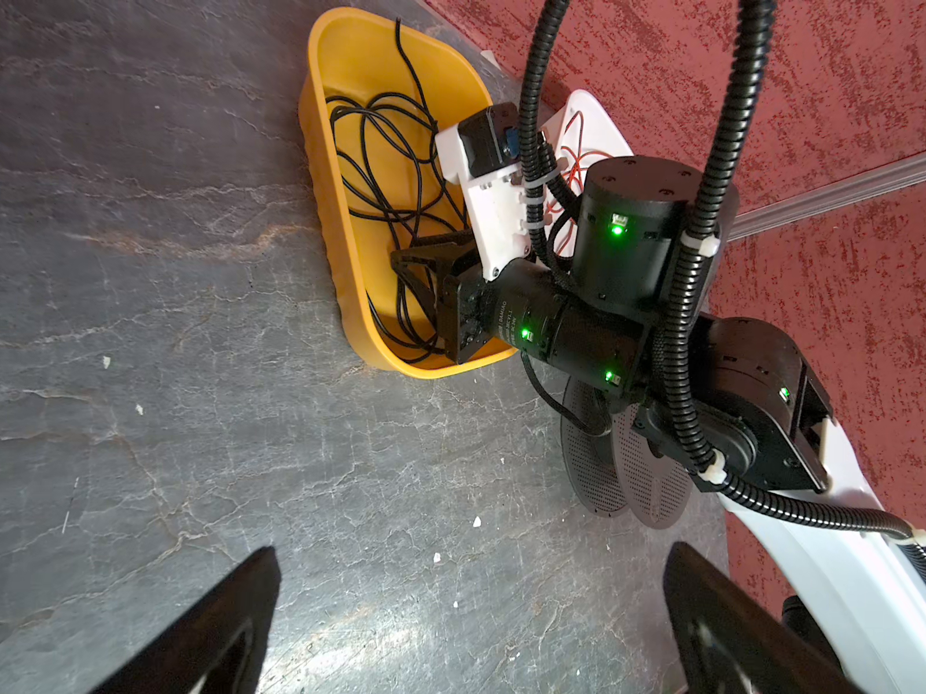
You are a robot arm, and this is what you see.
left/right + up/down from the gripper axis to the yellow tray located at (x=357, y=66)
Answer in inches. It's 3.4 inches left and 5.3 inches up.
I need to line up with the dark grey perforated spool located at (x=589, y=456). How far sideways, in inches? About 5.9 inches right, I think.
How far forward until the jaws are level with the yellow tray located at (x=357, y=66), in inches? That'd be 12.4 inches.
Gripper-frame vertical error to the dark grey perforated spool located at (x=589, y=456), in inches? The gripper should go 9.5 inches down.
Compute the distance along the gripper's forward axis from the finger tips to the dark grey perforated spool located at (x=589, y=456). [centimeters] About 30.7 centimeters.
